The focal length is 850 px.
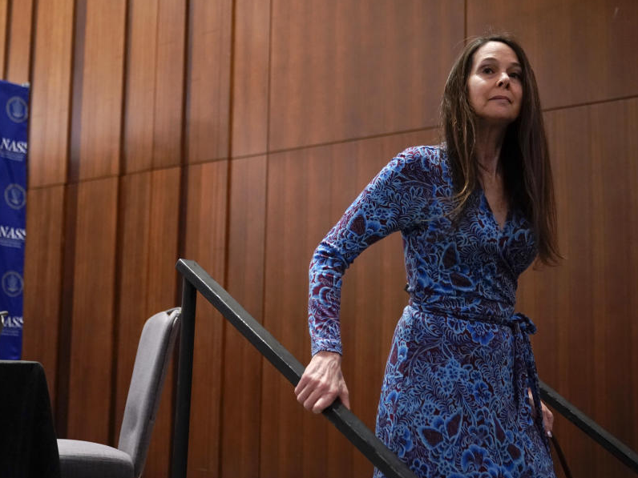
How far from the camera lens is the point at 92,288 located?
5.39 metres

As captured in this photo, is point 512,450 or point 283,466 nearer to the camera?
point 512,450

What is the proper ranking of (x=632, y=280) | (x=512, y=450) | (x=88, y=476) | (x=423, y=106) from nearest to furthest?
(x=512, y=450) < (x=88, y=476) < (x=632, y=280) < (x=423, y=106)

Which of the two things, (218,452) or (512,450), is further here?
(218,452)

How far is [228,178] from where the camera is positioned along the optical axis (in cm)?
470

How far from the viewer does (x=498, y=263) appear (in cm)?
159

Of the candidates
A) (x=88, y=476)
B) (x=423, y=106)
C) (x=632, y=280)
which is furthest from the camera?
(x=423, y=106)

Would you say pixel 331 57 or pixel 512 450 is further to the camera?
pixel 331 57

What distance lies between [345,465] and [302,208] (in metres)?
1.29

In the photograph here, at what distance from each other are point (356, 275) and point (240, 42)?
61.2 inches

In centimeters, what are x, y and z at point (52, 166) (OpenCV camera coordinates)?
(-181, -50, 578)

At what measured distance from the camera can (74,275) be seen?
219 inches

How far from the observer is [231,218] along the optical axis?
4.66 meters

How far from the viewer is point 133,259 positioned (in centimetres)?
516

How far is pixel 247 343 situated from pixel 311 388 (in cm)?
315

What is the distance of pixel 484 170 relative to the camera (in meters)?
1.68

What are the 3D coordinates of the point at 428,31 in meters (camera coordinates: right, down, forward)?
(0.50, -0.96, 3.90)

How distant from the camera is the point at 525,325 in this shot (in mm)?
1627

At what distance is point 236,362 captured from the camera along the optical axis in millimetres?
4549

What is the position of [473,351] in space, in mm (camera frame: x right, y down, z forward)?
(275, 202, 1514)

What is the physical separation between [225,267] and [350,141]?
1.03 meters

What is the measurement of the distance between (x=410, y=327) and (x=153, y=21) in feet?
13.4

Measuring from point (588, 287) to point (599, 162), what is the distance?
1.60 feet
